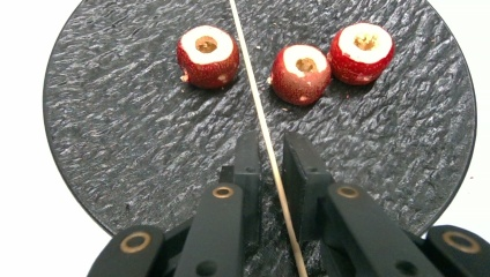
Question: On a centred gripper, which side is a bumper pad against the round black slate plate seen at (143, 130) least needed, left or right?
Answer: right

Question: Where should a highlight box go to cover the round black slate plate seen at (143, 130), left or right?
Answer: left

